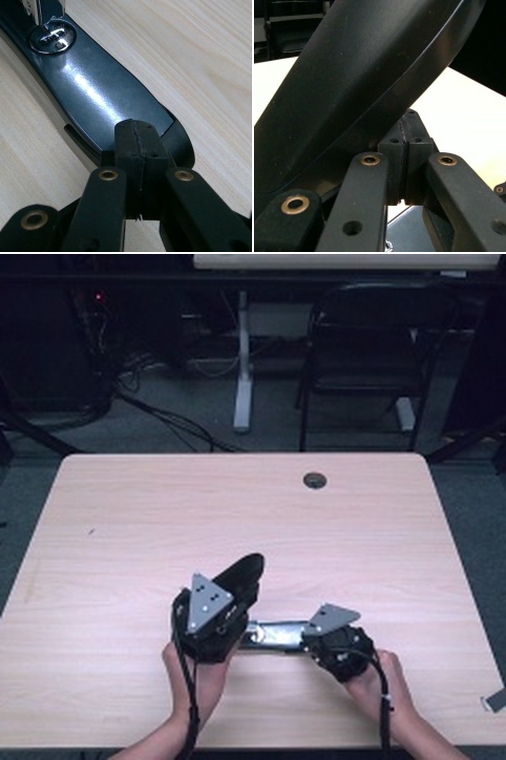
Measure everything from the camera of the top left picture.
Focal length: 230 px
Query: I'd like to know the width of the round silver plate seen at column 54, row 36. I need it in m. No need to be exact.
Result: 0.03 metres
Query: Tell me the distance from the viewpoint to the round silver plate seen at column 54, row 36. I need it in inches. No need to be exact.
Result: 5 inches
